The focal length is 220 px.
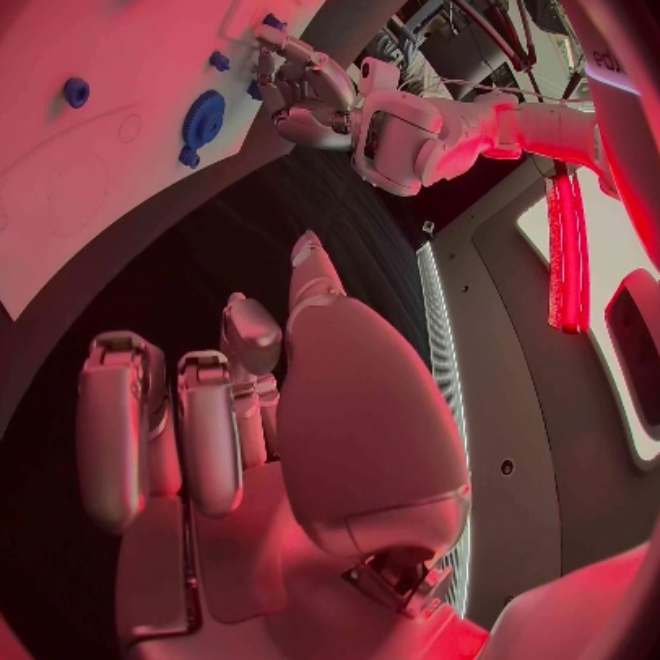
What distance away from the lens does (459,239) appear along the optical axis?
7.806ft

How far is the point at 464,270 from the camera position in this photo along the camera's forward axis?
2.099 m

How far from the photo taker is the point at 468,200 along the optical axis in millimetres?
2469

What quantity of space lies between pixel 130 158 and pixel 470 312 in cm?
222.7

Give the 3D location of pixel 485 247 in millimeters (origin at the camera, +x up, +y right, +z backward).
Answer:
(697, 1698, -2016)

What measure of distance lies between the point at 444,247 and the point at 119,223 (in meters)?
2.982

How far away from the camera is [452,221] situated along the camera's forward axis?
8.582ft

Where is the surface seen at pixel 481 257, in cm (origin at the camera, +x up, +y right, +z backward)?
(59.8, 161.5, -198.8)

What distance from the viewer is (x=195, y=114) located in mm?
159

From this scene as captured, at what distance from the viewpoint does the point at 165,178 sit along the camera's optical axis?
195 millimetres

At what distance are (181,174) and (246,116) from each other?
0.442 feet

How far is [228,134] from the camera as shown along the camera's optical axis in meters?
0.266

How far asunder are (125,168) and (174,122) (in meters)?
0.064

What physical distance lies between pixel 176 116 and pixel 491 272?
7.969 feet

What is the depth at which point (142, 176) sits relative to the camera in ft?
0.508

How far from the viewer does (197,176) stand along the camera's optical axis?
287 millimetres

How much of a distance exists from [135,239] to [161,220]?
5.6 centimetres

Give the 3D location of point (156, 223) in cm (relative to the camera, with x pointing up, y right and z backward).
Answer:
(13.5, -26.2, -25.4)
